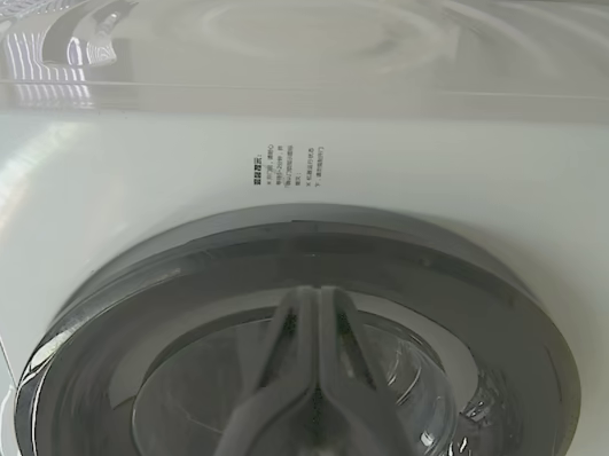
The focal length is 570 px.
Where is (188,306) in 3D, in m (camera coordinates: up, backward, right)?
(-0.055, -0.394, -0.083)

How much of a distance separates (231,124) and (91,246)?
138 mm

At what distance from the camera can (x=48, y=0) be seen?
55.3 cm

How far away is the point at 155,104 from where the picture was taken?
351mm

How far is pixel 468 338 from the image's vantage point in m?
0.40

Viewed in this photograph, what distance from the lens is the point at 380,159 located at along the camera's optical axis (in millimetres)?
368

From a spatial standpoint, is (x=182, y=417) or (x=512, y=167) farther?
(x=182, y=417)

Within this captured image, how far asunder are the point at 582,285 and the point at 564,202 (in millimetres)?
84

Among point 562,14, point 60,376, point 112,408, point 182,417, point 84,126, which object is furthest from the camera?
point 562,14

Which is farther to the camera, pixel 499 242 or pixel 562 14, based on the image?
pixel 562 14

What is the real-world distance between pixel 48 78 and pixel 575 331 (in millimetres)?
453

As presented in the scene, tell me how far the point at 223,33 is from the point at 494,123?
257 millimetres

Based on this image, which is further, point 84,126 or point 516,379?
point 516,379

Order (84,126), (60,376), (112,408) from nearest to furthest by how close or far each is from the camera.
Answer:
(84,126)
(60,376)
(112,408)

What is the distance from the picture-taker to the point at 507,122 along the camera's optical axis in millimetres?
361

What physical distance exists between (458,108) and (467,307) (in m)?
0.14

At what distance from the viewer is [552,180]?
1.258ft

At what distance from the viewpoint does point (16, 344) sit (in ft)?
1.45

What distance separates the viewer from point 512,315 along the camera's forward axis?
1.265ft

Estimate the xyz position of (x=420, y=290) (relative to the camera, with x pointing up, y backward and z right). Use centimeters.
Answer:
(-4.2, -37.7, 7.7)

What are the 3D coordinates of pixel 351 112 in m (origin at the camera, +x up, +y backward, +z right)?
(0.075, -0.358, 0.029)

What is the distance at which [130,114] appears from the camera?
1.128 feet

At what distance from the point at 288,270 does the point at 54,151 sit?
16.8 cm
